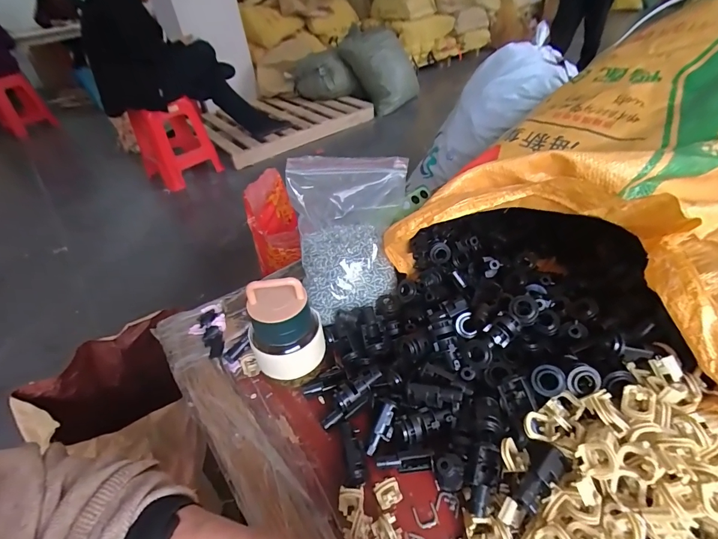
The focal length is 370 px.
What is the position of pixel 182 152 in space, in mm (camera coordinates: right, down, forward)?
(-1225, -812, 2565)

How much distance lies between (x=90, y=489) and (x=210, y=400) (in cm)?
14.3

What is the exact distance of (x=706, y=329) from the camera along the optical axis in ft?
0.947

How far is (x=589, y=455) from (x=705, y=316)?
142 millimetres

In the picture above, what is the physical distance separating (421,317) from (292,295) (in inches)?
5.73

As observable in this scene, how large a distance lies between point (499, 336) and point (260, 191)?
68.8 cm

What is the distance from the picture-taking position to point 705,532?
26.9cm

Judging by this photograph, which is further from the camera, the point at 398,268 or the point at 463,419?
the point at 398,268

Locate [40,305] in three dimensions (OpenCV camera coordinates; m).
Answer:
(-1.503, 0.168, 1.749)

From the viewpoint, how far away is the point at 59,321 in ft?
5.574

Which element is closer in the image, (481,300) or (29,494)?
(29,494)

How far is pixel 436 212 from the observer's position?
0.390 metres

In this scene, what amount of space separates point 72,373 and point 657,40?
1137mm

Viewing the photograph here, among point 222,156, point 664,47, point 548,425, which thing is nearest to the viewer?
point 548,425

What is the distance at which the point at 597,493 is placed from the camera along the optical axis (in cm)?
27.5

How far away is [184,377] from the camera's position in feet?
1.378

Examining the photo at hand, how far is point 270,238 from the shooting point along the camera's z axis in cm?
77.0

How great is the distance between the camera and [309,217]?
0.463m

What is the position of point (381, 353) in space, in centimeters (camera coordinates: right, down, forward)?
(2.5, 9.4, 41.9)

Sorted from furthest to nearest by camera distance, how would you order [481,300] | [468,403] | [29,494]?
[481,300], [468,403], [29,494]

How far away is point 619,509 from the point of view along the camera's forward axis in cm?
26.7

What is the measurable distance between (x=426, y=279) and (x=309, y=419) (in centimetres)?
20.2
